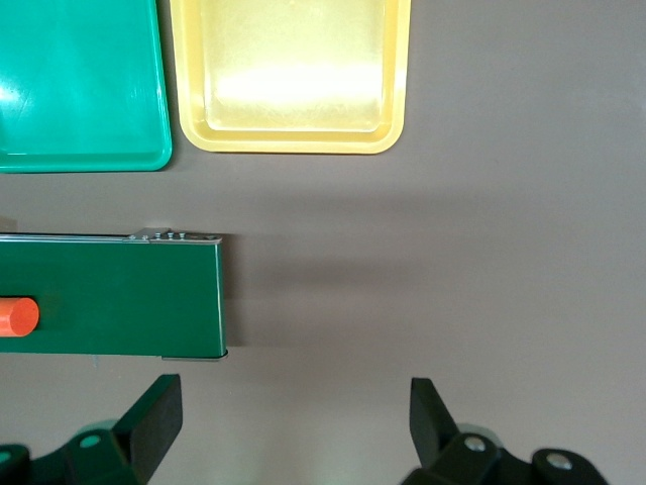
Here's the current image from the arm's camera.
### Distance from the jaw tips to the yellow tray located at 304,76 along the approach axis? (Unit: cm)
33.4

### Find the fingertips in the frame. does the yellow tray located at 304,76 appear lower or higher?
higher

